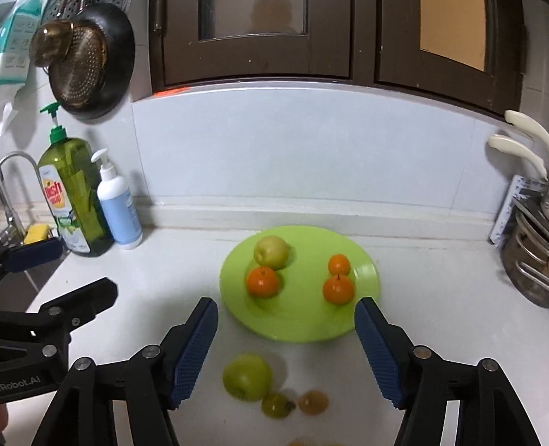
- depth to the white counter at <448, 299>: 30.9 centimeters
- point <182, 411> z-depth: 20.0 centimeters
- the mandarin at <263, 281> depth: 31.6 centimeters
